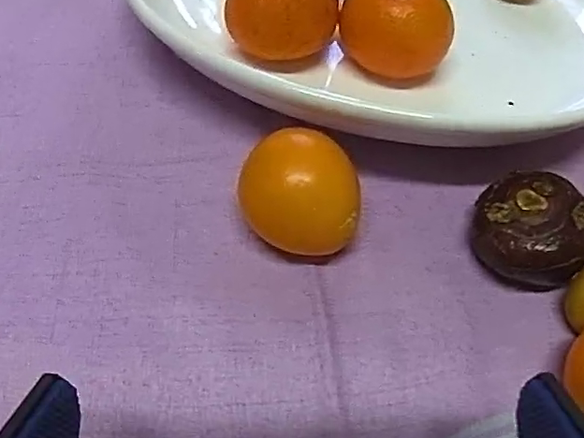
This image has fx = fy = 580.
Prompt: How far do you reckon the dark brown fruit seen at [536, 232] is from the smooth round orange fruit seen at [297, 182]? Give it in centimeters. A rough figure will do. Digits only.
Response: 7

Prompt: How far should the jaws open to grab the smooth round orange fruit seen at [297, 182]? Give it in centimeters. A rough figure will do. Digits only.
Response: 4

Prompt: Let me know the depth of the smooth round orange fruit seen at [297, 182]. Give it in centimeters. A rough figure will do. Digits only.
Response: 16

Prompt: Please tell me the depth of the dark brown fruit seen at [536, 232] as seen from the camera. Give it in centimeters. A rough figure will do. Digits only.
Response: 16

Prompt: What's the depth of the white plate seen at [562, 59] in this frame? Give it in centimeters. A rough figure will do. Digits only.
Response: 25

